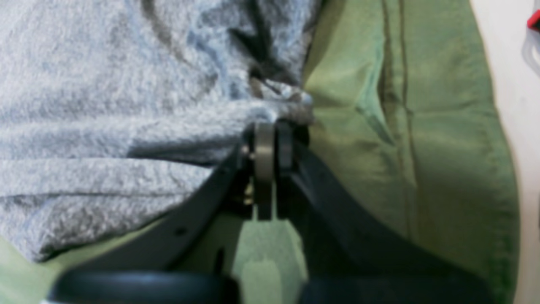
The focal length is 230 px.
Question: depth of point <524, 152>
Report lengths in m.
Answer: Roughly 0.126m from the viewpoint.

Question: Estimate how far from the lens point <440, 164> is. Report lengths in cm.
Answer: Estimated at 13.2cm.

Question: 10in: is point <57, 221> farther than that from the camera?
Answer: no

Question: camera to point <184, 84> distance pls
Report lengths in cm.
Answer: Maybe 17.7cm.

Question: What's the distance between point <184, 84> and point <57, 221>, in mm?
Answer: Approximately 129mm.

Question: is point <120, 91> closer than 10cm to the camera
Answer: no

